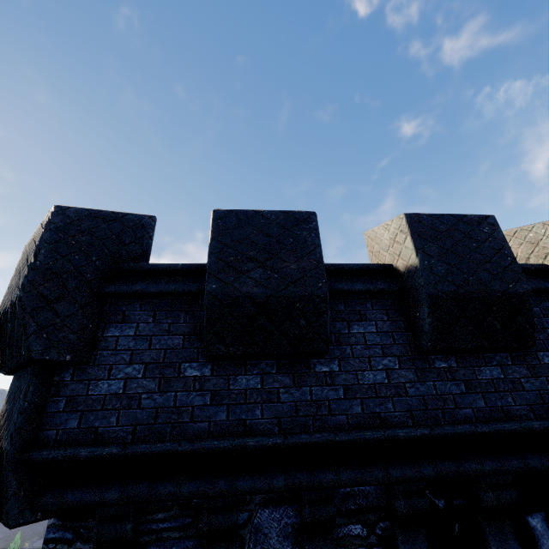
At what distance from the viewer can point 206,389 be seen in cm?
303

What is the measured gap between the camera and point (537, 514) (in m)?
3.19

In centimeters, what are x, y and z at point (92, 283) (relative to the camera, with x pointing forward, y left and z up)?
(330, 219, -11)

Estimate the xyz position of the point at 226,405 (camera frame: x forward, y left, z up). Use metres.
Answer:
(2.97, 0.53, -1.42)

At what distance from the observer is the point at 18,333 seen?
9.29 ft

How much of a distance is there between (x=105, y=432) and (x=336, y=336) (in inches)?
106

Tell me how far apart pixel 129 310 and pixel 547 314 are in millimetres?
5582

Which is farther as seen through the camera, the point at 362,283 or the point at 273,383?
the point at 362,283

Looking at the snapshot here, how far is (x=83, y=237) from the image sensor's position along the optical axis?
3.39 metres

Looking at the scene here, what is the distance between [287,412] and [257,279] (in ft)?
4.89

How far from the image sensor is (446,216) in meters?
3.75

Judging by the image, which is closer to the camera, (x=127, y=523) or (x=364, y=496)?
(x=127, y=523)

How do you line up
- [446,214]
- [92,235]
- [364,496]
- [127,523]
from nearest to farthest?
1. [127,523]
2. [364,496]
3. [92,235]
4. [446,214]

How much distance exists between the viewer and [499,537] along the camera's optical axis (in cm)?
296

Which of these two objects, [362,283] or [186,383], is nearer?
[186,383]

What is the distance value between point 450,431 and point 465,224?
2.58m

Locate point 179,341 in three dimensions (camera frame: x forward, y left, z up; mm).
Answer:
(3225, 1113, -791)

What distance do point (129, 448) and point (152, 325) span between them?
4.08ft

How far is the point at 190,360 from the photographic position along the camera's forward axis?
3.14 metres

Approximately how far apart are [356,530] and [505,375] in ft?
8.28

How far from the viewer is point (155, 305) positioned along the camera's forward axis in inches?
133

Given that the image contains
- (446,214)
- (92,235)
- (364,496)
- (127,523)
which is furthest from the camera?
(446,214)

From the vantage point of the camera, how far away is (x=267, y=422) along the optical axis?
2.94m
